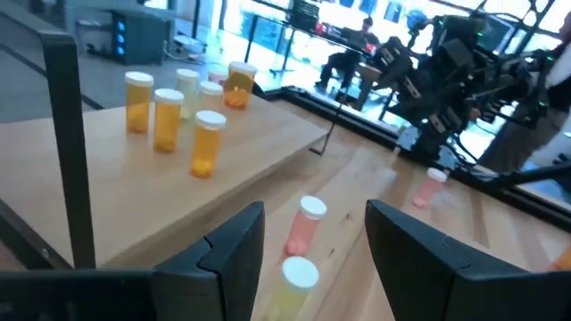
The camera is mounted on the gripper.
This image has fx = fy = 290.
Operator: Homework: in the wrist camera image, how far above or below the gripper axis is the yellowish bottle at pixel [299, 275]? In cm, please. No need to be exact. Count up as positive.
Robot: -8
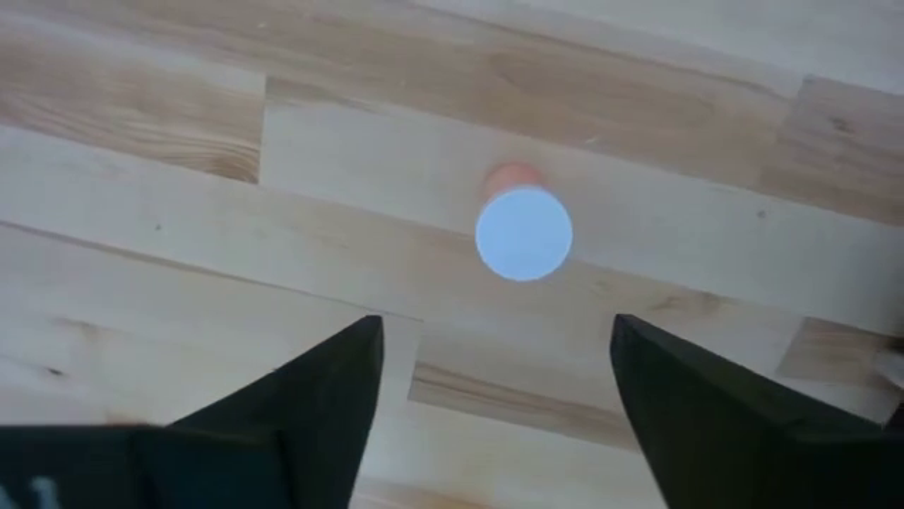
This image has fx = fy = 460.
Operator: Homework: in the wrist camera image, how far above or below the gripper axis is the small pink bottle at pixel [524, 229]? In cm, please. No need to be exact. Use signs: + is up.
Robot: 2
